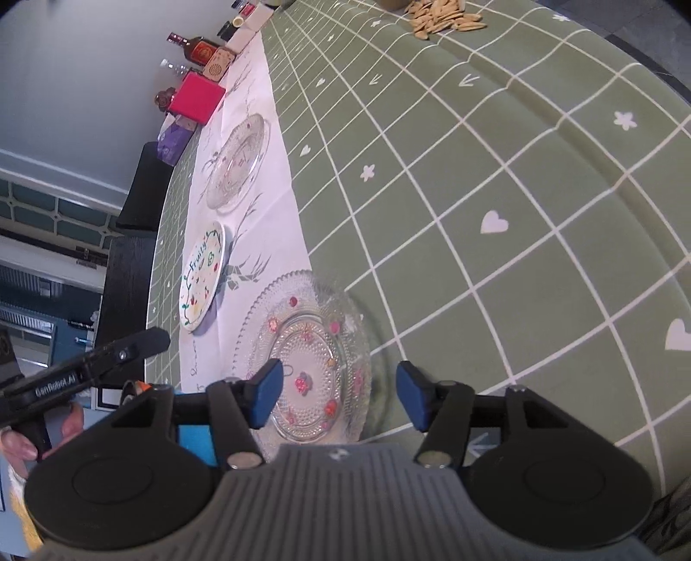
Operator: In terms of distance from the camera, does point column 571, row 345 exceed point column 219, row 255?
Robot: No
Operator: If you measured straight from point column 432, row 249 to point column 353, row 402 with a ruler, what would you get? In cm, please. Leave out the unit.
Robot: 9.6
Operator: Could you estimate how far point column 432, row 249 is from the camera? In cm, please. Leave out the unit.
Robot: 17.0
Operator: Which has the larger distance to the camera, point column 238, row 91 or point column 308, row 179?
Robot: point column 238, row 91
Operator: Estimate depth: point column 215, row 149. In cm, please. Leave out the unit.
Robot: 55.6
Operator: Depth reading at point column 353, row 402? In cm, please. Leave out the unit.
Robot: 17.6
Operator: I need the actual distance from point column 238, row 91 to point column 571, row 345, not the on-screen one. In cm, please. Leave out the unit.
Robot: 74.5
